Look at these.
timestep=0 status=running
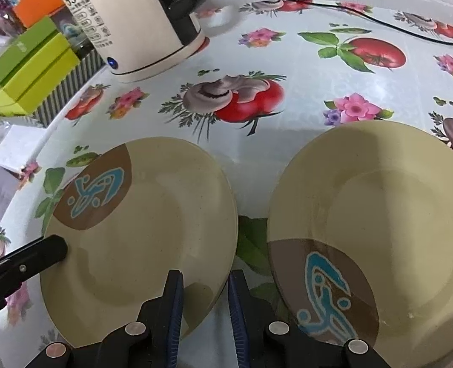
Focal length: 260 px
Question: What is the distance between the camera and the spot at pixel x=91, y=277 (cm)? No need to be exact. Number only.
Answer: 15

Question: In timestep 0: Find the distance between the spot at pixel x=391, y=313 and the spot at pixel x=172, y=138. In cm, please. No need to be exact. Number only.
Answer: 17

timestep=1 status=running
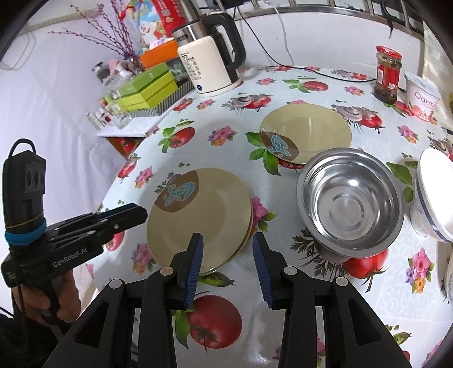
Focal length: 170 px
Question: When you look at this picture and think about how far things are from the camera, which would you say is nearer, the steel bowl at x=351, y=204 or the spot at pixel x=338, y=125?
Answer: steel bowl at x=351, y=204

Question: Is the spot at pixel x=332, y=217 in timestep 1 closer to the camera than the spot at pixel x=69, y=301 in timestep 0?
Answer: no

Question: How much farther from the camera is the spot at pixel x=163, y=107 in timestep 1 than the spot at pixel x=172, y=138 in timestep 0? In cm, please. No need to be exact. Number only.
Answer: 33

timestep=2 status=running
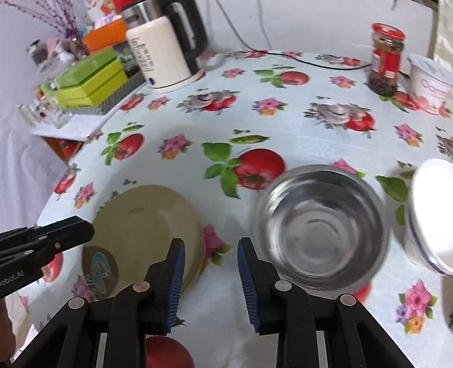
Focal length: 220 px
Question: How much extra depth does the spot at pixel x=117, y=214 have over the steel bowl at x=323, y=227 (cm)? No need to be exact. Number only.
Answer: 4

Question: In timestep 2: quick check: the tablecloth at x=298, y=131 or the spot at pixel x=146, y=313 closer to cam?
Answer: spot at pixel x=146, y=313

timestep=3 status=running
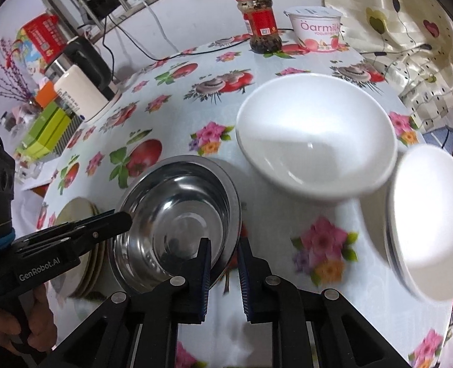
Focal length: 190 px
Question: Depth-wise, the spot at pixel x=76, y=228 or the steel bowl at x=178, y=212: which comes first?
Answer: spot at pixel x=76, y=228

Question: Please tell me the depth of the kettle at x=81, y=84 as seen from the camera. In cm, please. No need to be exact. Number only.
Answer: 34

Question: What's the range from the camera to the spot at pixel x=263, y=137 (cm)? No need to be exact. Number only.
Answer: 13

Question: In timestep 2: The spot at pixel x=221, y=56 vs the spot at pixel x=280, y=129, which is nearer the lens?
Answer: spot at pixel x=280, y=129

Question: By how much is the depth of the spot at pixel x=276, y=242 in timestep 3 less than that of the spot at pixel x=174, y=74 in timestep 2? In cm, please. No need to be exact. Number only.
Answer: 29

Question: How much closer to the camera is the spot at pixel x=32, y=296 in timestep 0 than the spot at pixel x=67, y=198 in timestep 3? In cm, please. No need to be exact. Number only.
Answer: 12

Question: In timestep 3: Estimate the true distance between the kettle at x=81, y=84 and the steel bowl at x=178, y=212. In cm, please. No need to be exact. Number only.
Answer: 46

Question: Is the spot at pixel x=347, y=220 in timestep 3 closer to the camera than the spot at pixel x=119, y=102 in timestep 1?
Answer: yes

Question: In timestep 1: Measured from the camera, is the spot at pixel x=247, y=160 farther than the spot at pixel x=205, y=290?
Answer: yes

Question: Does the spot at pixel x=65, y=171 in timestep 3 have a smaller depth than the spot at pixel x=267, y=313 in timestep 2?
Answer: no

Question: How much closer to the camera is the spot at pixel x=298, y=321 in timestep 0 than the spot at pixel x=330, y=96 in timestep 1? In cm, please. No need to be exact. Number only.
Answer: 18

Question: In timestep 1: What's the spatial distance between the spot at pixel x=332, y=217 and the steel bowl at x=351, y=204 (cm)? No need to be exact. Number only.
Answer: 3

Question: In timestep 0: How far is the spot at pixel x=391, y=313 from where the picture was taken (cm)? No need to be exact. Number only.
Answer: 10

